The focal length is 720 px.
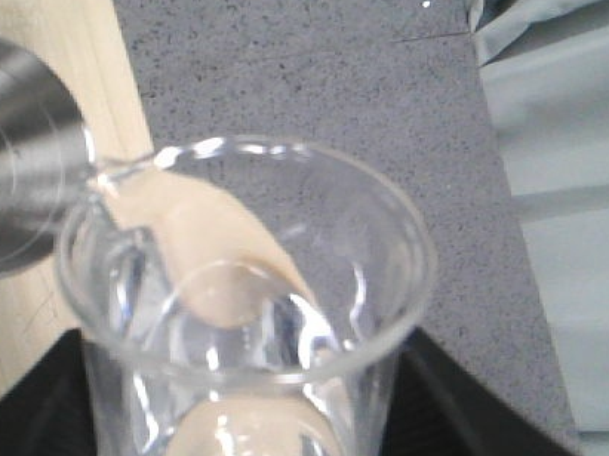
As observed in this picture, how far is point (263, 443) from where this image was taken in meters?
0.131

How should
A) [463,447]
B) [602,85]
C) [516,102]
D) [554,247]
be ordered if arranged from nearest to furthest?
[463,447]
[602,85]
[516,102]
[554,247]

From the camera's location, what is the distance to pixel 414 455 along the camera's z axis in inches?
3.89

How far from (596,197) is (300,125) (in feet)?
0.864

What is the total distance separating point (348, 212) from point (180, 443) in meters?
0.085

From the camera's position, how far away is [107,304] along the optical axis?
15.7cm

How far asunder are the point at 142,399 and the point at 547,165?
0.510 meters

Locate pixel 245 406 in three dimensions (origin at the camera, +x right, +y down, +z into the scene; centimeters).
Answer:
(-1.1, 3.2, 13.4)

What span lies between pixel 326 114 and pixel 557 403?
301 mm

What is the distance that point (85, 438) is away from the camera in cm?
10.4

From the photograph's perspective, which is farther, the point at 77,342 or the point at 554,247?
the point at 554,247

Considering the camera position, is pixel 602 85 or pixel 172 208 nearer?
pixel 172 208

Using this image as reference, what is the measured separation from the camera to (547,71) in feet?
1.732

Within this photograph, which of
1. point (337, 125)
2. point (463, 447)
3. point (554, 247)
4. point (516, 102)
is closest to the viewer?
point (463, 447)

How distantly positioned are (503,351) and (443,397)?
46.8 cm

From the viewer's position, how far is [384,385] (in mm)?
111

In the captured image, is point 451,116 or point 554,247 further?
point 554,247

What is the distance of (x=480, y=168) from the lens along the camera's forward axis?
0.552 meters

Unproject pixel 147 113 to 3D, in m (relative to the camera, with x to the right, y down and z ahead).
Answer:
(-0.077, -0.056, 0.348)

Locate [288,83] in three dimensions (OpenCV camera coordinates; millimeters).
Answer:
(-9, -84, 420)

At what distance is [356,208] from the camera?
0.643 ft

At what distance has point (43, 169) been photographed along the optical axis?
0.145 metres

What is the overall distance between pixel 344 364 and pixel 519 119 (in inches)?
18.53
